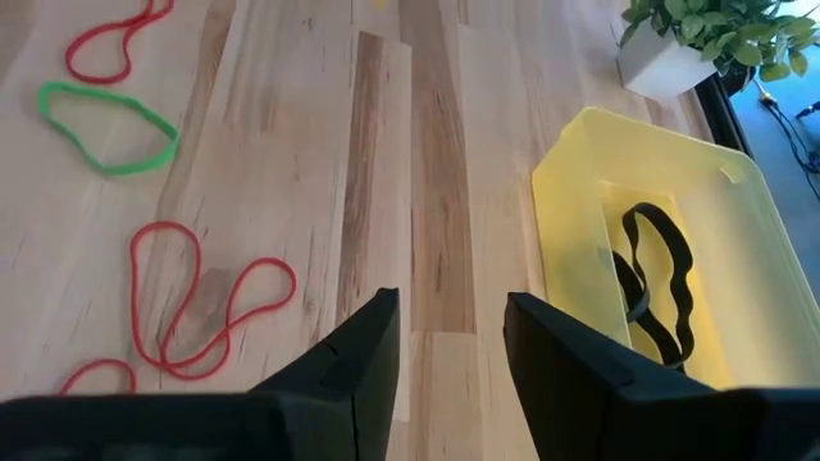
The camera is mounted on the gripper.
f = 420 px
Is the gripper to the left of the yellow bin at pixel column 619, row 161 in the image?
Yes.

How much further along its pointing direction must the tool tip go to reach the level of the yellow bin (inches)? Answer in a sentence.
Along the tool axis, the yellow bin sits beyond the tool tip by 9.2 in.

